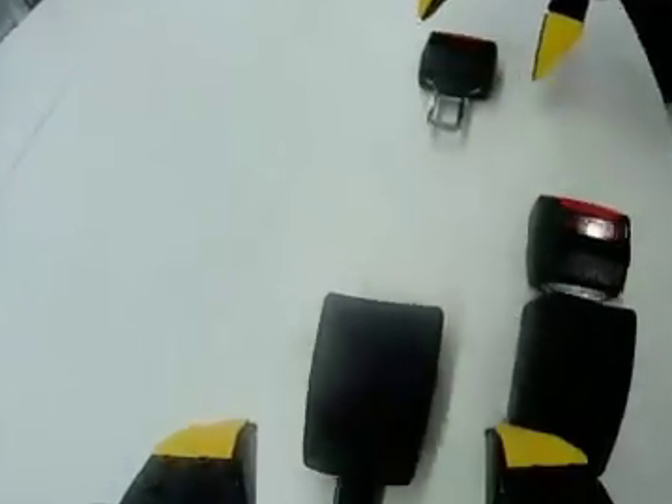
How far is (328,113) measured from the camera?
250mm

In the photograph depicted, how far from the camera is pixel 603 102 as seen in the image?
0.227 m

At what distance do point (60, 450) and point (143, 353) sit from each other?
91 millimetres

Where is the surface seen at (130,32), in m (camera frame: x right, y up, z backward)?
(-0.247, 0.251, -0.369)

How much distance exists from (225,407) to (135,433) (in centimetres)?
5.7

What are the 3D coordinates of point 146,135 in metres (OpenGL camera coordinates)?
(-0.146, 0.087, -0.271)

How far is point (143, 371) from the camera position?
0.625 ft

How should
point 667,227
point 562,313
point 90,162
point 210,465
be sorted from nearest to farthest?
1. point 210,465
2. point 562,313
3. point 667,227
4. point 90,162

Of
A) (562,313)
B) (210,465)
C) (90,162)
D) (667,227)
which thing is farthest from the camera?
(90,162)

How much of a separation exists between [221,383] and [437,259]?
0.124m

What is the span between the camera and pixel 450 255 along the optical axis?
0.638 ft

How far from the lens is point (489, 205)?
20.4 cm

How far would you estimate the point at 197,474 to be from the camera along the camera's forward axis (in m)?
0.077

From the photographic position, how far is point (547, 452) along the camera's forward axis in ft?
0.273

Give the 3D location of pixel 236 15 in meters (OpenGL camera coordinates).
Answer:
(-0.103, 0.231, -0.335)

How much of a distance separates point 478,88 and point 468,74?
0.012 metres

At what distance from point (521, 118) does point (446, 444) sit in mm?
200

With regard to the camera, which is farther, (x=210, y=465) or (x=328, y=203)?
(x=328, y=203)

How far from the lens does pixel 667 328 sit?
155mm

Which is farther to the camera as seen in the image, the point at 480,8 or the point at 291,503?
the point at 480,8

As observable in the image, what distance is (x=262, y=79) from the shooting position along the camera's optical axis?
0.277 meters

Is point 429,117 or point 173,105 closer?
point 429,117
